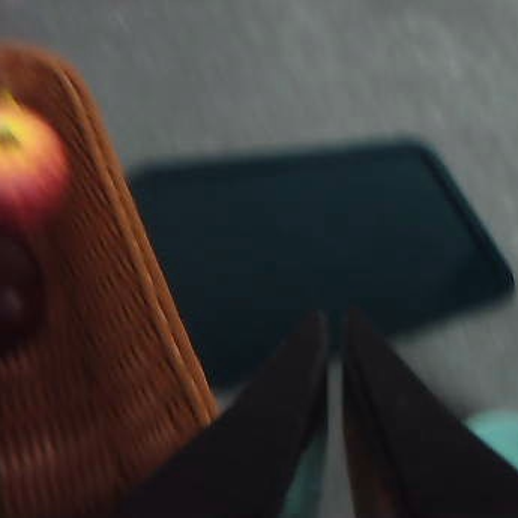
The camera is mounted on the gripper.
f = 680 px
In 3D, how far are the fingertips from the brown wicker basket seen at (105, 394)? Reply in plain English.
=> 0.261 m away.
